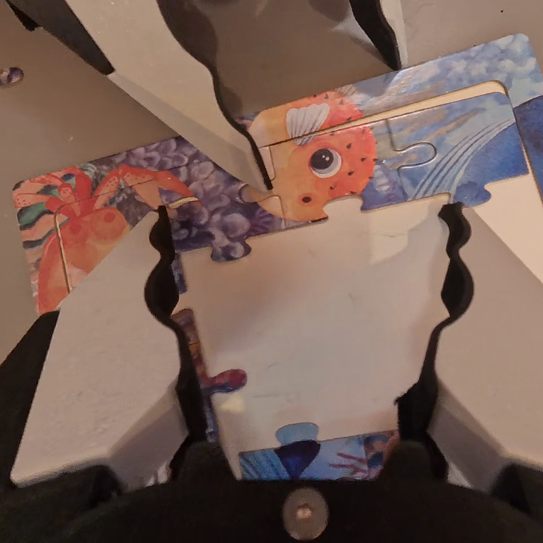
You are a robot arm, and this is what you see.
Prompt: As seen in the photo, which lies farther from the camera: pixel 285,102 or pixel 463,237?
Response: Pixel 285,102 is the more distant one.

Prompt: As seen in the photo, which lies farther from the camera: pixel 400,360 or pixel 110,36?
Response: Pixel 400,360 is the more distant one.

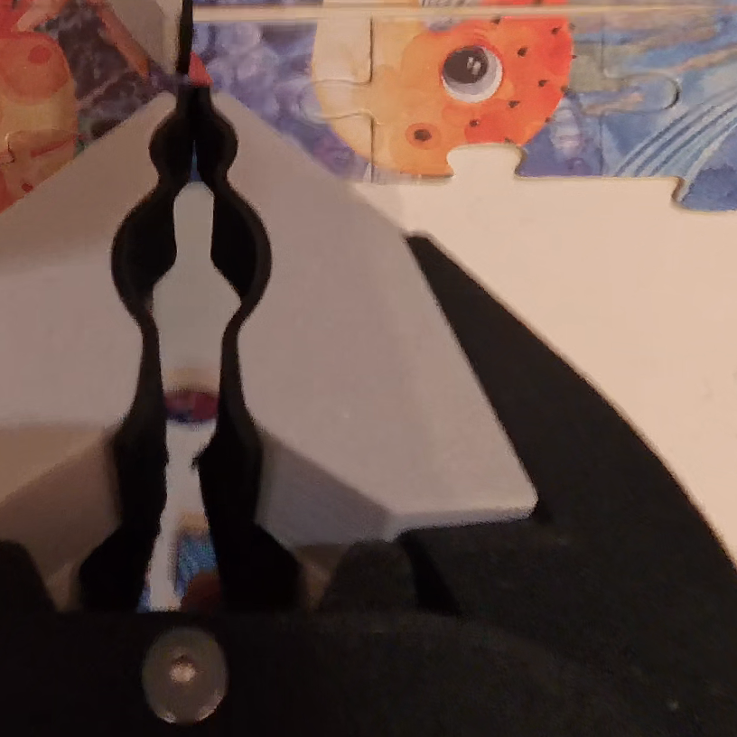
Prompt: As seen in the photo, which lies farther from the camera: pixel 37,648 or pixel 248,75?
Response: Pixel 248,75 is the more distant one.

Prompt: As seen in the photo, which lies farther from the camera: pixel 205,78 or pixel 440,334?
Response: Pixel 205,78 is the more distant one.

